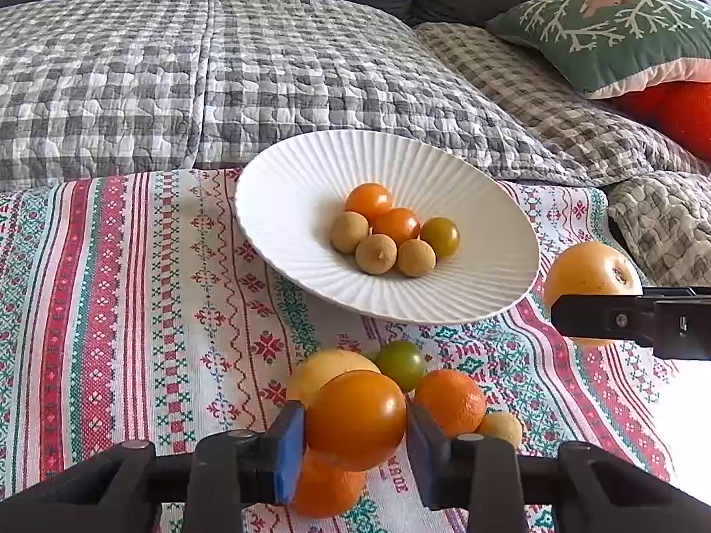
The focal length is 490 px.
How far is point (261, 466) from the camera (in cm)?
10.0
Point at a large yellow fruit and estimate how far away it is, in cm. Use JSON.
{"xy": [302, 381], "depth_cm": 23.0}
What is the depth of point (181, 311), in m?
0.265
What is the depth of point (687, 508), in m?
0.061
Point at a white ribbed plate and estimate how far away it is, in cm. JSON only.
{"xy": [291, 192], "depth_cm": 33.6}
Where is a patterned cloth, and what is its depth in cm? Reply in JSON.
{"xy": [27, 330], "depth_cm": 23.5}
